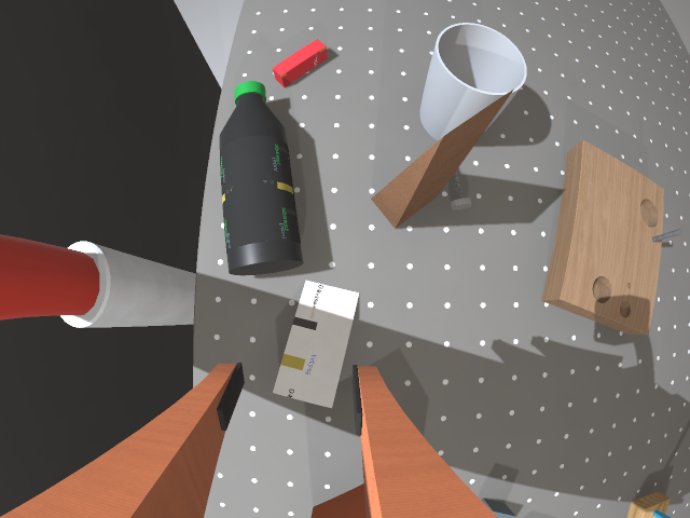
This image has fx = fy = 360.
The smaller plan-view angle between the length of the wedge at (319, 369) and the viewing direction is 18 degrees.
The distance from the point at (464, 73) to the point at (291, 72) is 173 mm.
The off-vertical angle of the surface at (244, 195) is 82 degrees.
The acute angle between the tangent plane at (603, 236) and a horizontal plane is 0 degrees.
